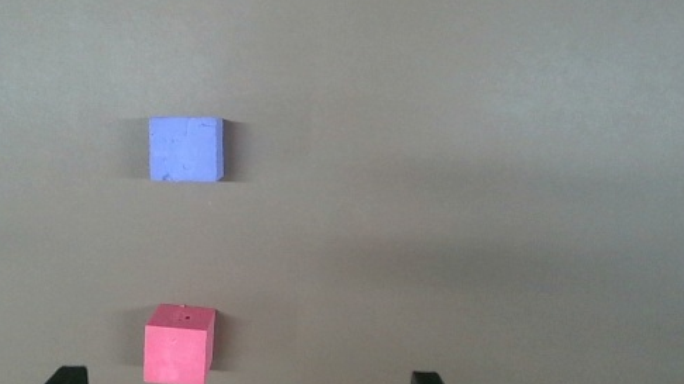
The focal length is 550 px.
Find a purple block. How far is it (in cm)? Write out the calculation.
Pixel: (186, 149)
Endpoints: (148, 149), (223, 149)
Size in the image = 223 - 148 = 75 px
Physical size ≈ 6.8 cm
Depth = focal length * physical size / size in the image = 550 * 6.8 / 75 = 49.9 cm
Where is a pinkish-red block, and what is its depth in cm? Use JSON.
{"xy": [178, 346], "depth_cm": 52.7}
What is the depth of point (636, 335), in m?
0.58
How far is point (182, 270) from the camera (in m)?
0.58
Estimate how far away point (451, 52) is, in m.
0.54
